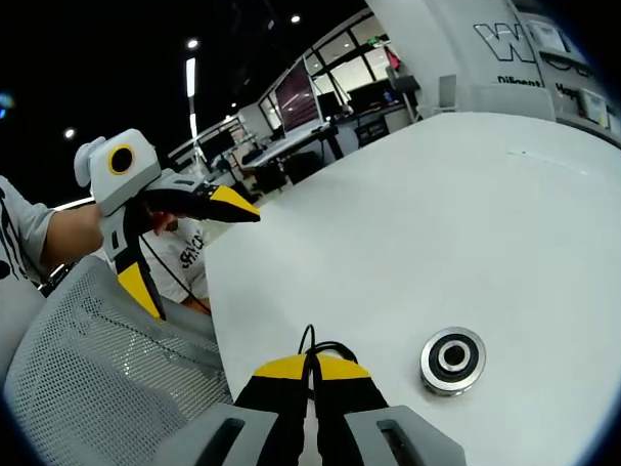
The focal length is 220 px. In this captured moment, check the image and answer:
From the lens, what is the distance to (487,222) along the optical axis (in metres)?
0.179

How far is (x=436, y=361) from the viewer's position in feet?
0.306

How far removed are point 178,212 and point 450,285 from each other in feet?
0.843

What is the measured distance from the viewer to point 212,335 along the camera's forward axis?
233 millimetres

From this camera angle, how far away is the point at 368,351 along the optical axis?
5.34 inches

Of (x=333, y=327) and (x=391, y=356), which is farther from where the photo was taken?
(x=333, y=327)

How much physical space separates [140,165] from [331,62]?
4.386m

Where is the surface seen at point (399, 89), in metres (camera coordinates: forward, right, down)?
(1.844, 0.958, -1.582)

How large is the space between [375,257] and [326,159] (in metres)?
1.985

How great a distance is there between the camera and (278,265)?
282 mm

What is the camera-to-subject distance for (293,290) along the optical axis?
0.229m

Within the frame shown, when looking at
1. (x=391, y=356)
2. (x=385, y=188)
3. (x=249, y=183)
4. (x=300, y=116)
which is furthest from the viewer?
(x=249, y=183)

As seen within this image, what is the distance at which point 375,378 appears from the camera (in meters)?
0.116

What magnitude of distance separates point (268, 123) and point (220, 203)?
5663 mm

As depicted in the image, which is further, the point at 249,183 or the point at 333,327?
the point at 249,183

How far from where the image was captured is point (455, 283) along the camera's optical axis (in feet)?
0.483

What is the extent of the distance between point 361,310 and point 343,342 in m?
0.032

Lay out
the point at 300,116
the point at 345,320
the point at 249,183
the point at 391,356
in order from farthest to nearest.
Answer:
1. the point at 249,183
2. the point at 300,116
3. the point at 345,320
4. the point at 391,356

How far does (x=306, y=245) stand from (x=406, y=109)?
245.8cm

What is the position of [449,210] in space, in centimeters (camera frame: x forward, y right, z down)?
(22.5, 17.0, -3.0)

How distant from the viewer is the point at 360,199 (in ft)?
1.132

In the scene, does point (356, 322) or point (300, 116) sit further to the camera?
point (300, 116)

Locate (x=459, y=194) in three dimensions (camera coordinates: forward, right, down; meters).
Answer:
(0.243, 0.204, -0.057)
